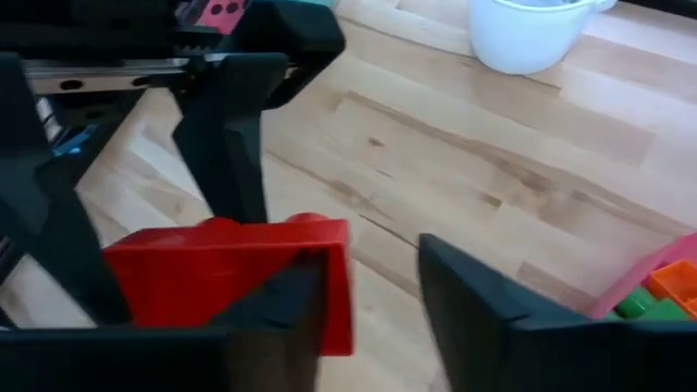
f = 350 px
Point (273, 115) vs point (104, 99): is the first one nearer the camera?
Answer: No
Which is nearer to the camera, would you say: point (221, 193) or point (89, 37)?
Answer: Point (89, 37) is closest.
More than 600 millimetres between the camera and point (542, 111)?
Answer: No
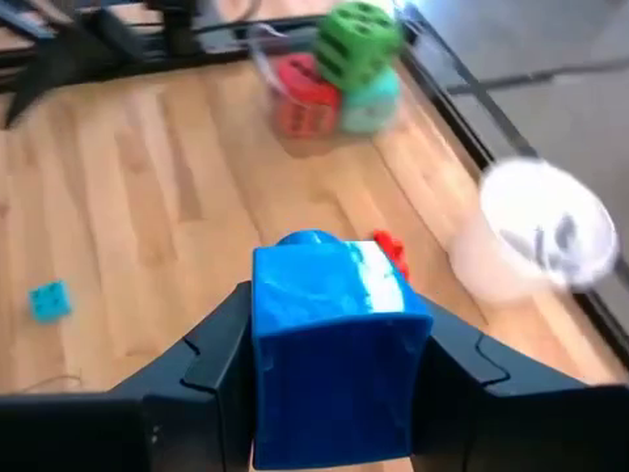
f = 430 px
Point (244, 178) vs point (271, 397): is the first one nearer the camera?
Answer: No
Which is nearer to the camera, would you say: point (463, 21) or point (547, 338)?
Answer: Point (547, 338) is closest.
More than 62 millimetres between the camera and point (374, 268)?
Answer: Yes
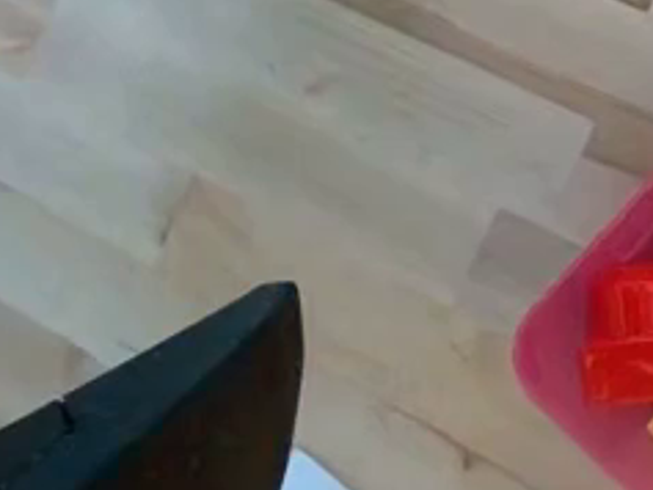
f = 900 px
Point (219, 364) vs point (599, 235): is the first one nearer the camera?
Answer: Yes
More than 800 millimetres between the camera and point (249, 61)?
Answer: No
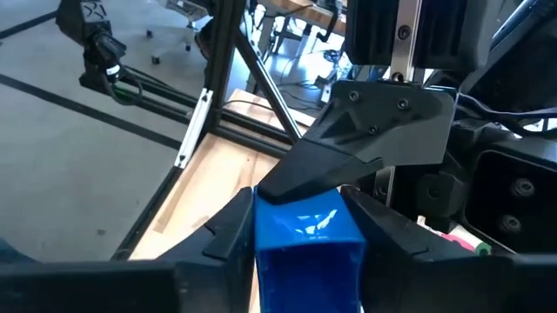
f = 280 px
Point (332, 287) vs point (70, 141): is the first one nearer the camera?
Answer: Yes
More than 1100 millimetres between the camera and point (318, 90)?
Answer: Yes
